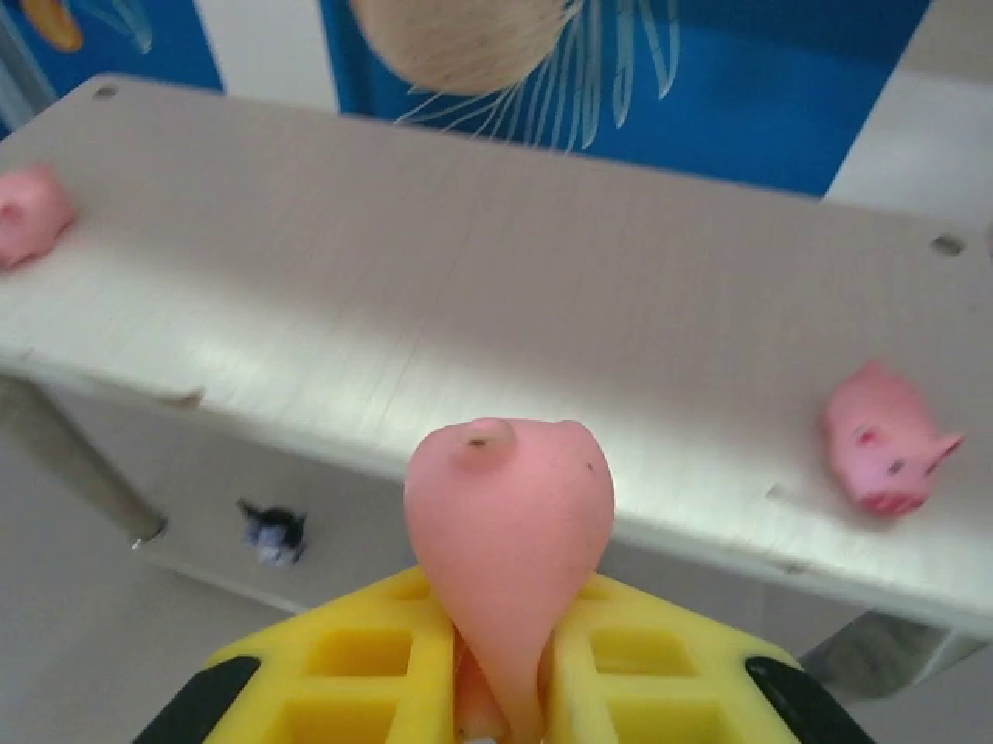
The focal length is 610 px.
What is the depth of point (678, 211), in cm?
29.5
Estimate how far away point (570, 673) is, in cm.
6.1
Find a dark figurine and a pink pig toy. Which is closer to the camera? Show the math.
Dark figurine: pixel (273, 530), depth ~ 43.1 cm
Pink pig toy: pixel (888, 450), depth ~ 18.9 cm
Comparison: 18.9 < 43.1
Answer: pink pig toy
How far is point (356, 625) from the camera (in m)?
0.071
